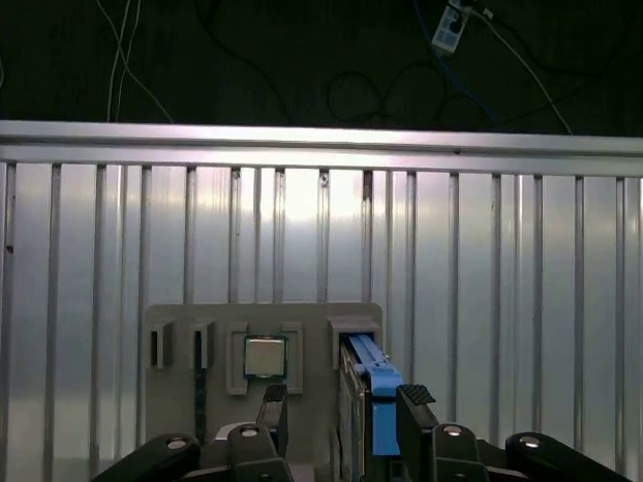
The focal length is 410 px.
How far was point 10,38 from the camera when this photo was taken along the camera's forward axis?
1181 millimetres

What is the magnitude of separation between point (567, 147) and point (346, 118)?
87.9 centimetres

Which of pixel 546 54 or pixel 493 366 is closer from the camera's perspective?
pixel 493 366

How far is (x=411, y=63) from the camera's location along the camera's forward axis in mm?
1219

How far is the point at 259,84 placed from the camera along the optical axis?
1195 mm

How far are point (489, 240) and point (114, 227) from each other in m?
0.342

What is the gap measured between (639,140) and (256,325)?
39.5cm

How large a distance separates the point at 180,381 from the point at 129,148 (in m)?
0.212

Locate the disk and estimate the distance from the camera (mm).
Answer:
(373, 377), 214 mm

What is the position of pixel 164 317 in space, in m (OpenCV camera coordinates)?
(-0.136, 0.066, 0.354)

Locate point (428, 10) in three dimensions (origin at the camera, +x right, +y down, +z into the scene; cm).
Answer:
(32.0, -68.8, 122.4)

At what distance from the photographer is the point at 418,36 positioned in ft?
4.006

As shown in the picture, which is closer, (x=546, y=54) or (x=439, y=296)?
(x=439, y=296)

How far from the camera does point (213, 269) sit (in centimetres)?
36.7

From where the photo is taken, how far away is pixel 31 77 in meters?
1.180

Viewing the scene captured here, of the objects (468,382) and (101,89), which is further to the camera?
(101,89)

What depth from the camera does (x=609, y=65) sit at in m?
1.265

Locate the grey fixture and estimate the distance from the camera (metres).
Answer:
(300, 320), 0.360 metres

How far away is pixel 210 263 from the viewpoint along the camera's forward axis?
0.367m
